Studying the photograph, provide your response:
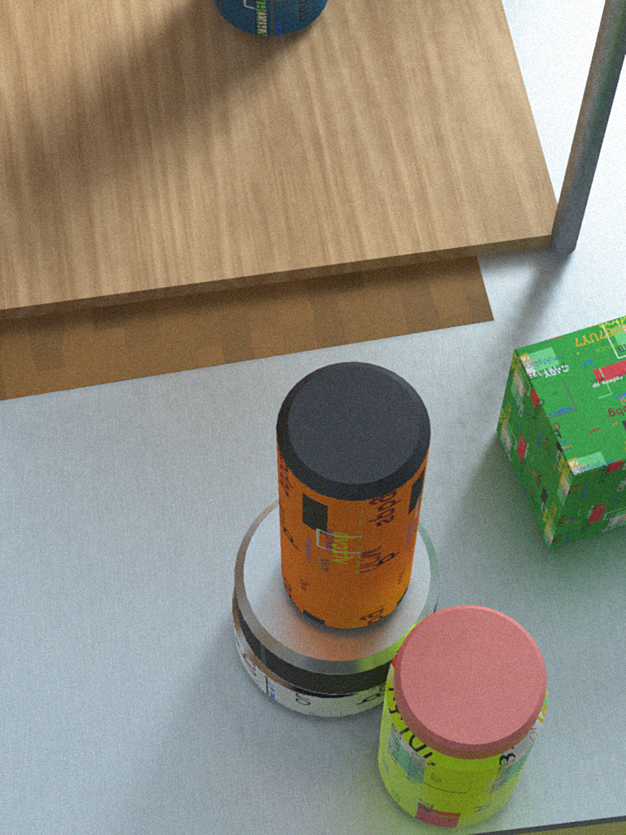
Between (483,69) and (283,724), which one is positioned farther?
(483,69)

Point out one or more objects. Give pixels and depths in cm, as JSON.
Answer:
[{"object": "jar", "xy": [460, 715], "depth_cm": 61.8}]

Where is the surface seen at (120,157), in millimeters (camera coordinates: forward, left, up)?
(858, 98, 133)

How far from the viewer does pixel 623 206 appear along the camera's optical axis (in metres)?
0.86

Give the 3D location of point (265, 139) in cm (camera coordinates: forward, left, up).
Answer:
(86.4, 2.5, 14.3)

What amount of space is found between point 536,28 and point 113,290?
0.28 meters

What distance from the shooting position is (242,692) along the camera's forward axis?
74.0cm

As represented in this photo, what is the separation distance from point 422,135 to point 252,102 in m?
0.09

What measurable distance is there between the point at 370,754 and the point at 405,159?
0.31 metres

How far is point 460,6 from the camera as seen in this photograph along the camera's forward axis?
0.90m

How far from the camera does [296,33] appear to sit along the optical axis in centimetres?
89.5

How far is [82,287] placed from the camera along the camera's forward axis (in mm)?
823

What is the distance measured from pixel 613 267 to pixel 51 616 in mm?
326

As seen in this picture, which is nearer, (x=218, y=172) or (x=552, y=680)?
(x=552, y=680)

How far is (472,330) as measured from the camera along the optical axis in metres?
0.82

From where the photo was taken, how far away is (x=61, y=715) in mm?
735

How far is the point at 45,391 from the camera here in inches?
31.79

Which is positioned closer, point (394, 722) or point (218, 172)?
point (394, 722)
